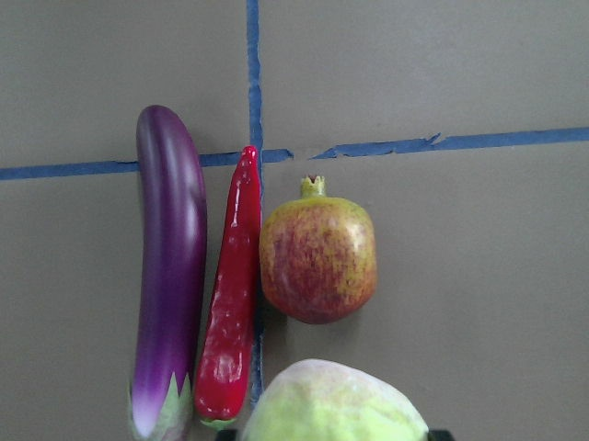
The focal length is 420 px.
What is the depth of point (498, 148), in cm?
27.4
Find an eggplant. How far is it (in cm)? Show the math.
Pixel: (170, 172)
Opposite edges: (142, 272), (203, 274)
Apparent size = √((203 - 142)² + (274 - 272)²) = 61 px
Real size ≈ 3.4 cm
Depth = focal length × real size / apparent size = 420 × 3.4 / 61 = 23.4 cm
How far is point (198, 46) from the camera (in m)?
0.314
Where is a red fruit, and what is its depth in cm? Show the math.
Pixel: (317, 248)
Opposite edges: (274, 306), (363, 209)
Apparent size = √((363 - 274)² + (306 - 209)²) = 132 px
Real size ≈ 6.8 cm
Depth = focal length × real size / apparent size = 420 × 6.8 / 132 = 21.6 cm
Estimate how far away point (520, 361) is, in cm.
24.6
